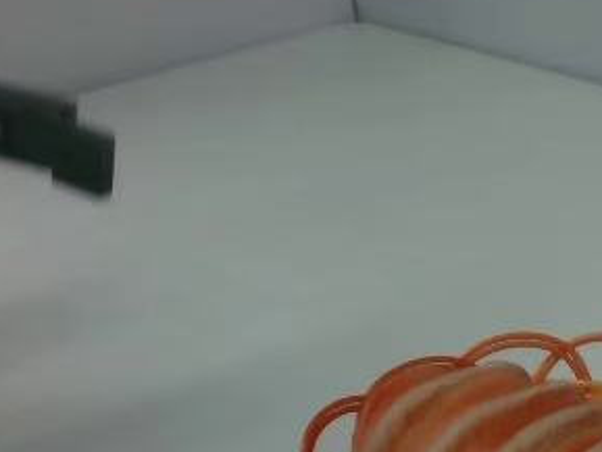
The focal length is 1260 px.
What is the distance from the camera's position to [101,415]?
0.46 metres

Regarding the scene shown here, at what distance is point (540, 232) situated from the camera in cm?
54.2

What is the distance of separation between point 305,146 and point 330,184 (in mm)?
68

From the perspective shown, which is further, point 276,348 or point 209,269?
point 209,269

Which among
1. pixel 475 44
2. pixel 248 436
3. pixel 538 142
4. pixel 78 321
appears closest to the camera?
pixel 248 436

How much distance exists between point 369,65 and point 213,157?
0.17 metres

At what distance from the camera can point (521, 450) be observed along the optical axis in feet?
0.90

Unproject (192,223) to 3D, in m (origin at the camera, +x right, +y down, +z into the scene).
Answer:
(-0.053, -0.001, 0.632)

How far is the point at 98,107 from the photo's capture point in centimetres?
87.3

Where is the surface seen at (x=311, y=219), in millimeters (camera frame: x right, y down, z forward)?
(5, -3, 608)

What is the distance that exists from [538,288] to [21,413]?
0.658 ft

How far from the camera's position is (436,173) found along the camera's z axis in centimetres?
63.4

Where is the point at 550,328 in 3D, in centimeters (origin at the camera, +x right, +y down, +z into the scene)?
(9.2, 3.7, 45.8)

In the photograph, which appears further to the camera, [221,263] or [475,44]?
[475,44]

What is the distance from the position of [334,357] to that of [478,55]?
41.0 centimetres

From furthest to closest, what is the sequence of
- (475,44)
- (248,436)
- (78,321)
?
(475,44)
(78,321)
(248,436)

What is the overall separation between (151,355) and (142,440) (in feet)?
0.22

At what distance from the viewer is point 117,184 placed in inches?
28.12

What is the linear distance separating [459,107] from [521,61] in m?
0.08

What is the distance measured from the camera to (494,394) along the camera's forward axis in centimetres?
30.1

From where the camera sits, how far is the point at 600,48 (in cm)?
71.0

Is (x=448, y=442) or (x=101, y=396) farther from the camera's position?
(x=101, y=396)

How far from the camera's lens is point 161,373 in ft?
1.59
